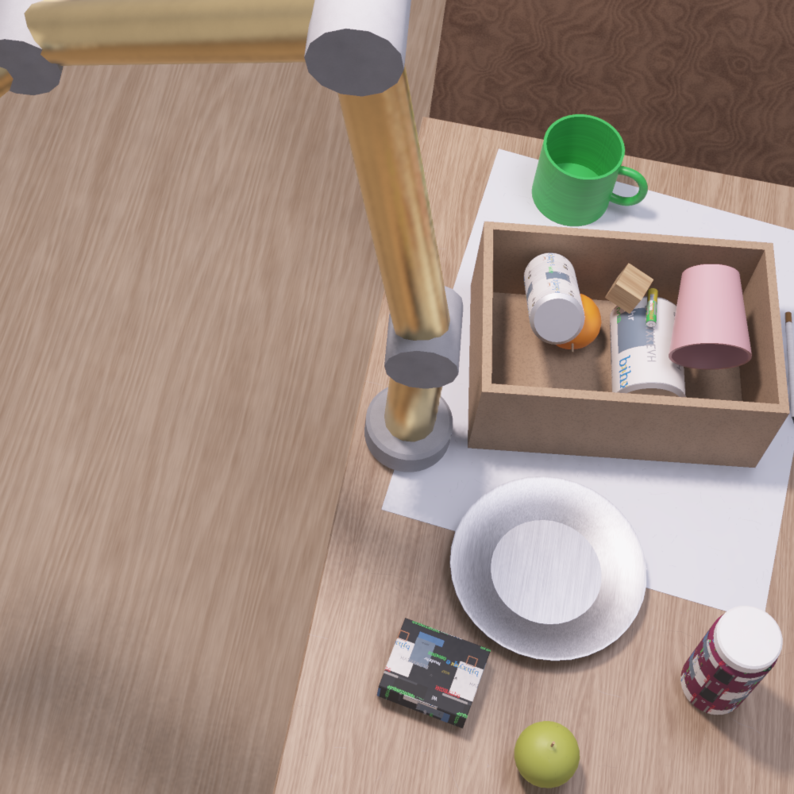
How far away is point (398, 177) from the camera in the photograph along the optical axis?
1.17 meters

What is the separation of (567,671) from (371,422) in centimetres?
31.3

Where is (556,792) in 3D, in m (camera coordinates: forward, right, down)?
(1.415, 0.147, 0.364)

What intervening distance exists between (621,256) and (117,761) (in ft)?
3.93

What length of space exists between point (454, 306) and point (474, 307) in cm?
21.6

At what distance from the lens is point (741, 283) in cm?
163.7

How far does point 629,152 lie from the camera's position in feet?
7.36

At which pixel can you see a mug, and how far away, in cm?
[581, 157], 175.0 cm

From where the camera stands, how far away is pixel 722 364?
156.8cm

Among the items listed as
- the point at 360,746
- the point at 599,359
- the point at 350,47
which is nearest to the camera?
the point at 350,47

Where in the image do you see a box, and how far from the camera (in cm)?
(433,672), 143.0 cm

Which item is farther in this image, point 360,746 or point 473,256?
point 473,256

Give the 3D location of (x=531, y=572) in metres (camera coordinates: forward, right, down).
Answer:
(1.513, 0.133, 0.173)

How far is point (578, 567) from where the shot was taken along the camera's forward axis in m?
1.52

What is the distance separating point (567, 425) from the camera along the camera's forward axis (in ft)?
5.01

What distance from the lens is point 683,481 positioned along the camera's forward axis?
157.9 cm

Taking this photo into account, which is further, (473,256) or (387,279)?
(473,256)

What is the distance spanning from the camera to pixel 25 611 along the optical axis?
2.42 meters
